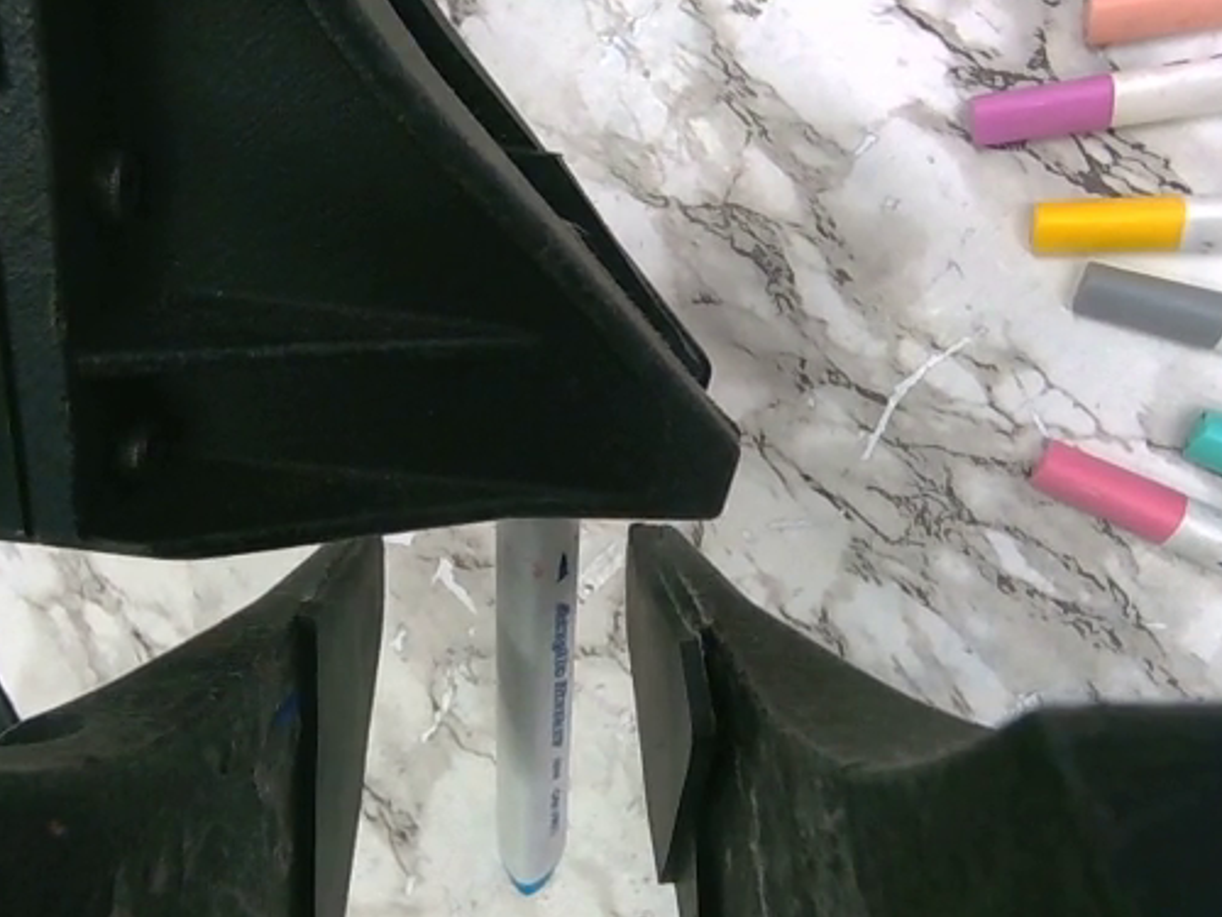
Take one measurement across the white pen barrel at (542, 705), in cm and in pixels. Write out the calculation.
Actual size ≈ 1.2 cm
Edges: (499, 705), (570, 705)
Apparent size = 570 - 499 = 71 px
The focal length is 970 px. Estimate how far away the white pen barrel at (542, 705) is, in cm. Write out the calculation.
Depth = focal length · actual size / apparent size = 970 · 1.2 / 71 = 16.4 cm
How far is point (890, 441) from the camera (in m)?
0.24
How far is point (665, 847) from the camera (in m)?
0.12
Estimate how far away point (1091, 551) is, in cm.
22.4
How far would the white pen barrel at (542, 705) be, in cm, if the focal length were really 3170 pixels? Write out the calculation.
Depth = focal length · actual size / apparent size = 3170 · 1.2 / 71 = 53.6 cm
